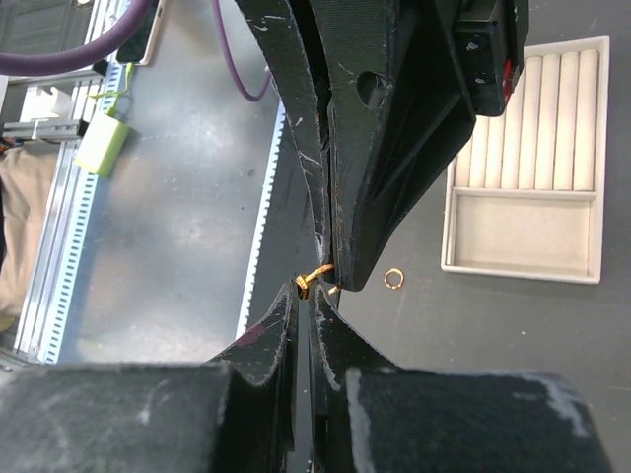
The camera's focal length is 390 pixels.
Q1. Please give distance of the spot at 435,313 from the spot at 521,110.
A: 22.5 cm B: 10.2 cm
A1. A

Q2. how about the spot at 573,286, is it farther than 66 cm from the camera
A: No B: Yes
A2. A

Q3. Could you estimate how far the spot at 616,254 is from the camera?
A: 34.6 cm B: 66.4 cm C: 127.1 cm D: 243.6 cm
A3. A

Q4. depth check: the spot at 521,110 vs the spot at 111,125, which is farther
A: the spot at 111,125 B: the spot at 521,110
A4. A

